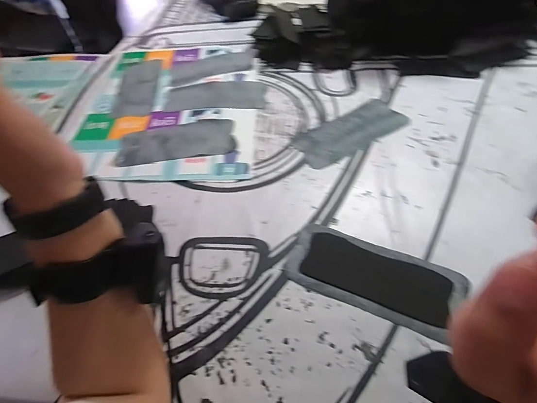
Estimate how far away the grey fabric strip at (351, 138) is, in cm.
57.4
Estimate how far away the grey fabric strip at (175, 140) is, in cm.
57.6
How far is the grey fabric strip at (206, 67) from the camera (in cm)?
72.6
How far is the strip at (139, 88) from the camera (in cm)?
69.1
